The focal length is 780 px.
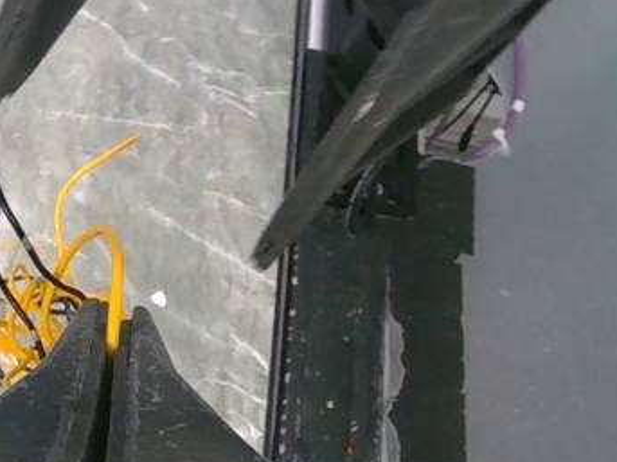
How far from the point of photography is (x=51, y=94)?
486 millimetres

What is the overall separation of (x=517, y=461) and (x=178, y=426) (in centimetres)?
45.9

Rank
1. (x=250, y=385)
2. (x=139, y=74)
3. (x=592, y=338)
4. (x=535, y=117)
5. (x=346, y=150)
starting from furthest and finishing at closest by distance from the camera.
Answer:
(x=535, y=117) → (x=592, y=338) → (x=139, y=74) → (x=250, y=385) → (x=346, y=150)

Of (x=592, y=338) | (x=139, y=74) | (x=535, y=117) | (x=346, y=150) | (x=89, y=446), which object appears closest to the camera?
(x=89, y=446)

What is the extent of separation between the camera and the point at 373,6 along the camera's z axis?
0.464 meters

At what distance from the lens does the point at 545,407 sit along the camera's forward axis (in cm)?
52.8

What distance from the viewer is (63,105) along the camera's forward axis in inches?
19.16

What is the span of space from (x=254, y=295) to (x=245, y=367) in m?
0.046

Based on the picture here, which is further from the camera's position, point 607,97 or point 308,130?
point 607,97

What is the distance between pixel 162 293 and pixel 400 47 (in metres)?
0.338

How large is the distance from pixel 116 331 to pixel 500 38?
0.310ft

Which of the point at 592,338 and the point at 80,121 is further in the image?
the point at 592,338

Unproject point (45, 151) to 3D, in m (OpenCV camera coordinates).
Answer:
(-0.166, -0.050, 0.472)

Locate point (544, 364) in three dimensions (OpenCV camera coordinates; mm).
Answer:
(147, 86, 538)

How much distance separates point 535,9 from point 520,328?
0.406 meters

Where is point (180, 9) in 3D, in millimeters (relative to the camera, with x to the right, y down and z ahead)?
(-91, -156, 542)

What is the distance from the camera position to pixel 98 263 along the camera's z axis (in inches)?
18.04

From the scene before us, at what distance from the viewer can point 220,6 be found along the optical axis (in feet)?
1.819

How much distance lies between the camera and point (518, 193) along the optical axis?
0.579m

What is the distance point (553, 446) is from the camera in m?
0.520

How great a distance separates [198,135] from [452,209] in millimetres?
179

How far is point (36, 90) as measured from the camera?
0.483 metres

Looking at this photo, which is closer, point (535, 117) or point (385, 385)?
point (385, 385)
